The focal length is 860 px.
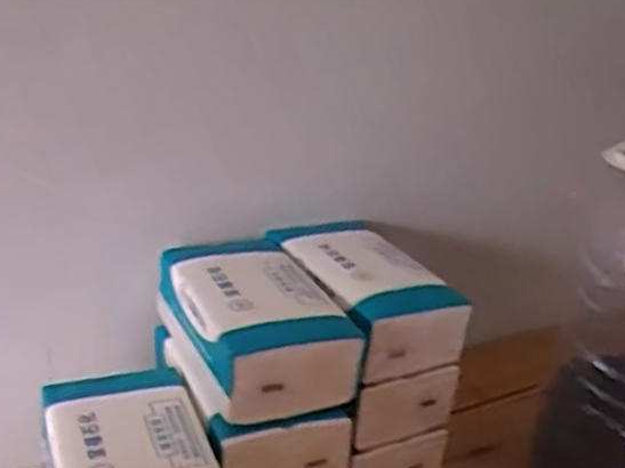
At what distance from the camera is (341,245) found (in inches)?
26.38

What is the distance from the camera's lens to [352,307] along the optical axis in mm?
598

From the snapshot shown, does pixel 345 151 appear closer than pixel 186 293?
No

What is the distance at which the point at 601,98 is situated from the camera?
31.86 inches

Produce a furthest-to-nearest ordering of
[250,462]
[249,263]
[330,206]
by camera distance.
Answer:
[330,206] > [249,263] > [250,462]

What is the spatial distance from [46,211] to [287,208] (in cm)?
17.9

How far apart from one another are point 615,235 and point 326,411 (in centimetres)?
28.5

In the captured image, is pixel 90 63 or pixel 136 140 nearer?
pixel 90 63

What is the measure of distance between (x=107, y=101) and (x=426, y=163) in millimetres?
322

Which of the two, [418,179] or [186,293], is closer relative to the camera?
[186,293]

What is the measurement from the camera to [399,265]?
2.098ft

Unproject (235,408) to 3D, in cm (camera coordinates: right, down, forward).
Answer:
(-4.7, 10.8, 53.1)

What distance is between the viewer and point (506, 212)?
0.834 meters

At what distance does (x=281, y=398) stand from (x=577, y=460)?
0.819ft

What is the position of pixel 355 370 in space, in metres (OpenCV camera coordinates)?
(0.028, 0.089, 0.555)

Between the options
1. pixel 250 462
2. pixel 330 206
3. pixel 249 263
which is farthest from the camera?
pixel 330 206

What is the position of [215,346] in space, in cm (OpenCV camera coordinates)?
(-6.0, 7.0, 53.2)

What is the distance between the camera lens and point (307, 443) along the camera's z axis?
55.6 cm

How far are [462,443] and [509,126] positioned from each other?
28.9 centimetres

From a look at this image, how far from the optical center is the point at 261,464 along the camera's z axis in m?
0.545

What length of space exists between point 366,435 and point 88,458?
0.660 ft

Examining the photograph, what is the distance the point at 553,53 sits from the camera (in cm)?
74.8

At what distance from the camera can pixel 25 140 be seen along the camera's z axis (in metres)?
0.527
